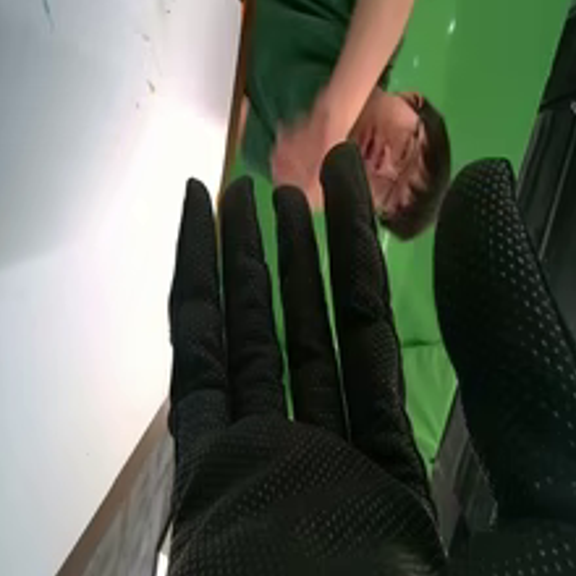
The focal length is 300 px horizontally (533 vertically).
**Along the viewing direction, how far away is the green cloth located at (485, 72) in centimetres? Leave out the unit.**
128.2

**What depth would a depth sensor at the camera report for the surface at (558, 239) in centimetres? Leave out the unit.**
214.3

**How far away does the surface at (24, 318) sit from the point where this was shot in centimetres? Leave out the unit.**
15.6

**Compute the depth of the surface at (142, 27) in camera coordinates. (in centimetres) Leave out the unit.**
20.6

